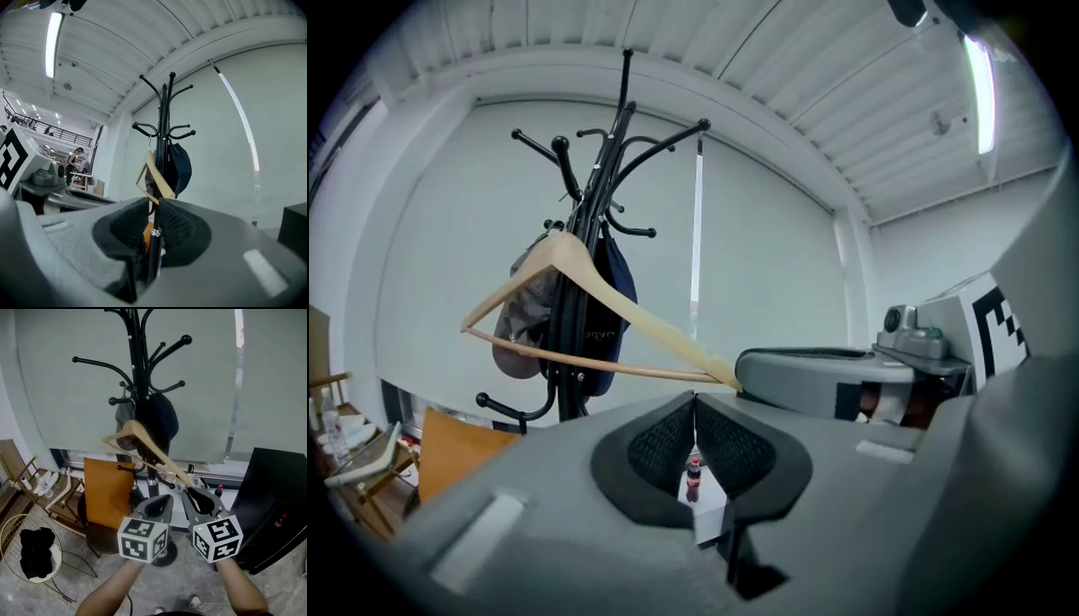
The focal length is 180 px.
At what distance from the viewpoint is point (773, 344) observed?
1036mm

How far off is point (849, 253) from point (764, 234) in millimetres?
1301

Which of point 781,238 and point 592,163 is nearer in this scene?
point 592,163

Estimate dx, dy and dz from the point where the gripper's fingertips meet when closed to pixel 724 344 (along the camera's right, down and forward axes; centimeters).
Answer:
(14.2, 13.8, 77.4)

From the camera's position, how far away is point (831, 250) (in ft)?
5.123

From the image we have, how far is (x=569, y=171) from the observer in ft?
0.555

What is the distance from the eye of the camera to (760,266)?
1.055 m

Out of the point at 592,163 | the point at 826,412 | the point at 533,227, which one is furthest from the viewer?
the point at 592,163

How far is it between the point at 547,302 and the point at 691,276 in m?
0.656

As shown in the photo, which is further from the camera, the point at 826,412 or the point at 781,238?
the point at 781,238

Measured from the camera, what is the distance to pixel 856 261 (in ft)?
4.961

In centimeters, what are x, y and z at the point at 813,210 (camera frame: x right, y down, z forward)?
(120.4, -97.6, 151.6)

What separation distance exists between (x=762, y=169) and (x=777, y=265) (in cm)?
86.0

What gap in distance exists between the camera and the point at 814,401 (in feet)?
0.259

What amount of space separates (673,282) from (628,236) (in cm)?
28.8

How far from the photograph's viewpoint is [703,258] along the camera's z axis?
0.889m

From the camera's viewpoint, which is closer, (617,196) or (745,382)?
(745,382)

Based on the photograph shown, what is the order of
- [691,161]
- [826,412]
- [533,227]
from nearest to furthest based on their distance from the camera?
[826,412] < [533,227] < [691,161]

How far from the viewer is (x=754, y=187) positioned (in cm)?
115.0

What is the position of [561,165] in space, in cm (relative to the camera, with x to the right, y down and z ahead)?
(-16.0, -16.9, 15.5)

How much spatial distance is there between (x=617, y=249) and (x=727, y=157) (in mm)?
1288

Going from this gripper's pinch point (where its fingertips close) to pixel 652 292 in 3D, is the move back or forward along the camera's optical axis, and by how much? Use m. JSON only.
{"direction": "forward", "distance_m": 0.652}

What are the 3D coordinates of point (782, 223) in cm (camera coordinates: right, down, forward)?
(66.2, -61.9, 122.3)

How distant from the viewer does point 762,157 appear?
4.004 ft

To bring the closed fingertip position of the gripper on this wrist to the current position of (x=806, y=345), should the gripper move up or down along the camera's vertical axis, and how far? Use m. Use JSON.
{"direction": "down", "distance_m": 0.235}

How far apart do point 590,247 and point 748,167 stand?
144.0 cm

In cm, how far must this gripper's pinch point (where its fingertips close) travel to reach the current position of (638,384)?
68.3
